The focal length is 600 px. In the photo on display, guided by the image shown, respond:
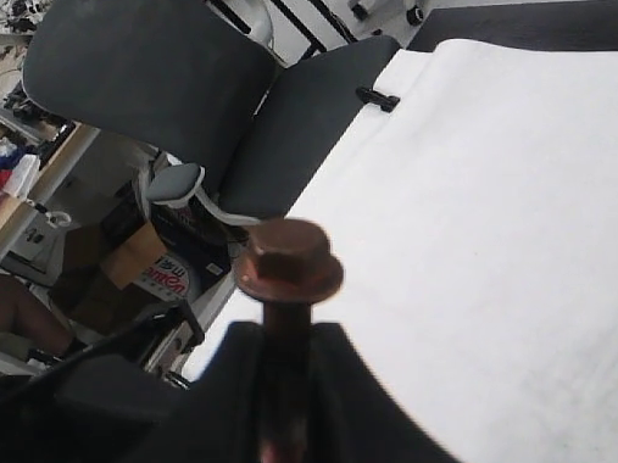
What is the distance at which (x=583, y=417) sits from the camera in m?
0.396

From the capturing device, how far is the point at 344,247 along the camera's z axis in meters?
0.628

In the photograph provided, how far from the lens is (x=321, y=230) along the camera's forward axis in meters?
0.108

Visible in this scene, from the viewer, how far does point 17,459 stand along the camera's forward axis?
169 millimetres

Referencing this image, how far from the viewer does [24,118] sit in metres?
1.994

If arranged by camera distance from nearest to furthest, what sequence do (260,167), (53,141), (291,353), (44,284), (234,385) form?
(234,385) → (291,353) → (260,167) → (53,141) → (44,284)

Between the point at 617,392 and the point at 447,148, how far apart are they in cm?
28.7

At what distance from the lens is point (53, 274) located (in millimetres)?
2131

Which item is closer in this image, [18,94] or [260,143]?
[260,143]

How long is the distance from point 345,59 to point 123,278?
102.1 cm

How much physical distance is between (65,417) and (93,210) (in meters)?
2.138

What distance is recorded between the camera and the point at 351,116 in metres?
1.293

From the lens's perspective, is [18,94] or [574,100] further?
[18,94]

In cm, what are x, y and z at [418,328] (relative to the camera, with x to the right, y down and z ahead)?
(9.3, 8.2, 51.4)

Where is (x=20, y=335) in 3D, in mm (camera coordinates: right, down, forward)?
(-853, 307, 1765)

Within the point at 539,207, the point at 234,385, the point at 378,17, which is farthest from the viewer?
the point at 378,17

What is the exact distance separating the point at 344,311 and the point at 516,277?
0.557 feet

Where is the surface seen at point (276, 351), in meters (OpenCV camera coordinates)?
(-0.006, 0.022, 0.110)

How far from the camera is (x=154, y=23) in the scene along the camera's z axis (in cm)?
142.2

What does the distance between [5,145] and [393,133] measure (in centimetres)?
145.9

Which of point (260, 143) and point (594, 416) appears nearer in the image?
point (594, 416)

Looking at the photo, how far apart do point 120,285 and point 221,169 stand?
2.051 feet

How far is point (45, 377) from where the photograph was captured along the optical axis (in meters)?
0.182
